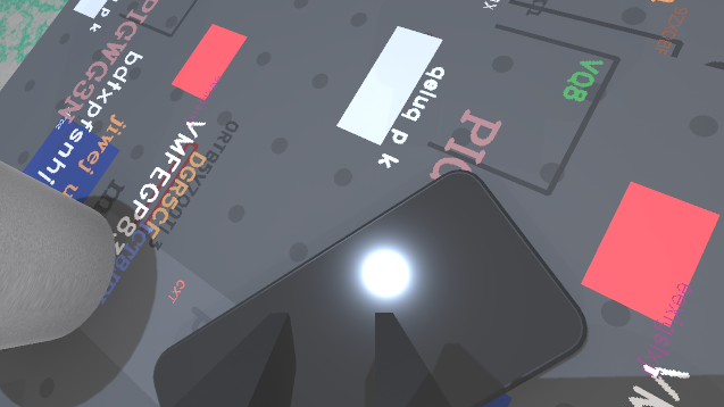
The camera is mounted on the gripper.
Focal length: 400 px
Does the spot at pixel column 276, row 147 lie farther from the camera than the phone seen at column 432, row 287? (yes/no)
yes

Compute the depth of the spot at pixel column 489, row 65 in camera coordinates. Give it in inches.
6.3 in

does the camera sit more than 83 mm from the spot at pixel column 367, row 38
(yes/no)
yes

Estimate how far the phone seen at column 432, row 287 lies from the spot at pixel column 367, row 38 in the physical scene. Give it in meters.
0.116 m

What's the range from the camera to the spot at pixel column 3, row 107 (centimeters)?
23.8 cm

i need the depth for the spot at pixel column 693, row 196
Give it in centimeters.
12.7 cm

